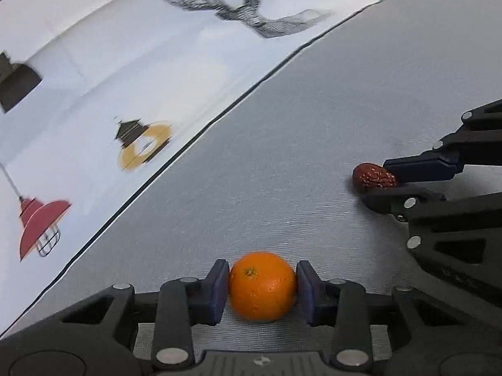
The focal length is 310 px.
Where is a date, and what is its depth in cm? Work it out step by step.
Location: (374, 176)
Opposite edges: (352, 178), (391, 173)
Apparent size = √((391 - 352)² + (178 - 173)²) = 39 px
Physical size ≈ 2.4 cm
Distance = focal length × physical size / apparent size = 310 × 2.4 / 39 = 19.1 cm
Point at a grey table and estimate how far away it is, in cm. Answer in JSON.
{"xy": [314, 103], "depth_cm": 25.0}
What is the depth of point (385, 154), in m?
0.20
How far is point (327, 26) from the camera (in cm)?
34.8
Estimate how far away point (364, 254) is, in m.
0.16
